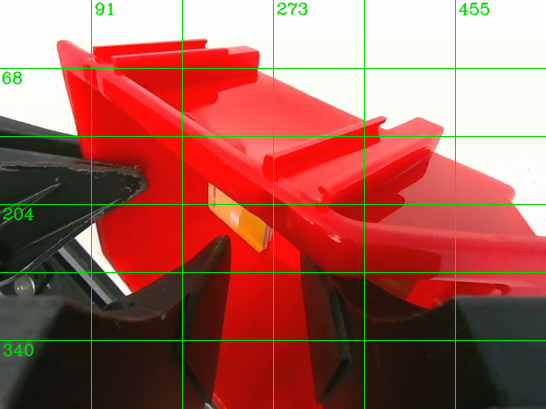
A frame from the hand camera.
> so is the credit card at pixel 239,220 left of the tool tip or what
yes
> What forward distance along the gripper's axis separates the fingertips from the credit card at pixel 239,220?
about 4.0 cm
